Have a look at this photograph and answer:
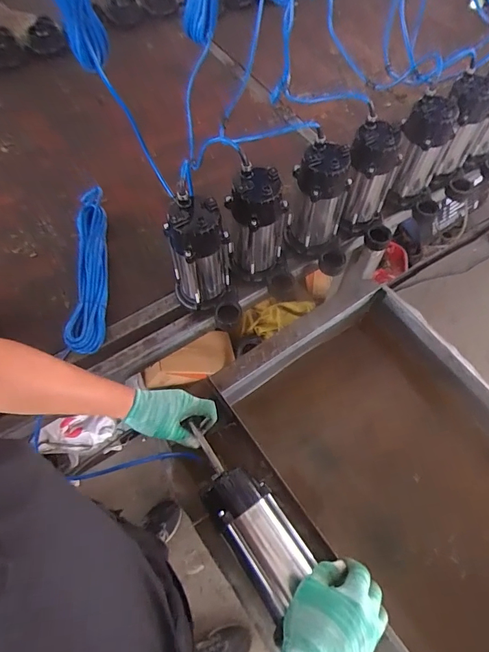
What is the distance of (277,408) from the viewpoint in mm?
965

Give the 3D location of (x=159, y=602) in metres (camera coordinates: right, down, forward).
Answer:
(-0.091, 0.294, 0.439)

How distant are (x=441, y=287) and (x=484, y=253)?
0.938 ft

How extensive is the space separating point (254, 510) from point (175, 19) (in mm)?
1323

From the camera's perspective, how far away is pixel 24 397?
1.703 ft

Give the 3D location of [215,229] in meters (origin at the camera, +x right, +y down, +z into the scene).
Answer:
(-0.047, -0.158, 0.675)

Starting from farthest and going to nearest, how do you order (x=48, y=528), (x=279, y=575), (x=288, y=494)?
(x=288, y=494), (x=279, y=575), (x=48, y=528)

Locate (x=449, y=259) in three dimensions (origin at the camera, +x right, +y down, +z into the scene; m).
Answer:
(0.869, -0.282, 1.755)

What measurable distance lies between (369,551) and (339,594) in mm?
464

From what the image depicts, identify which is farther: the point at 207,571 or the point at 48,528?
the point at 207,571

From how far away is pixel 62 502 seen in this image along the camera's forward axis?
363 millimetres

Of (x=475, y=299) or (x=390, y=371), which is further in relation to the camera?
(x=475, y=299)

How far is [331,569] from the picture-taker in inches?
19.80

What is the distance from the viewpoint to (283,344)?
812 mm

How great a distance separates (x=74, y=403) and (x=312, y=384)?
0.552m

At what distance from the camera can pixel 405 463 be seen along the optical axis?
903 mm

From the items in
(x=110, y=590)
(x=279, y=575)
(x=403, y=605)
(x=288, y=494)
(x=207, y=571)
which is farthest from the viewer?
(x=207, y=571)

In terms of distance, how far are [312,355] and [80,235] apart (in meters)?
0.574

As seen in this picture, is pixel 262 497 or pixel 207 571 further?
pixel 207 571

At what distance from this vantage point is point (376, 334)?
0.925 metres

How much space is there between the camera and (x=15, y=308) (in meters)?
0.828

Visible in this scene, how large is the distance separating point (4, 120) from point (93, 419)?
0.863 meters

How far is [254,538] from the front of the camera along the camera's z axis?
584mm
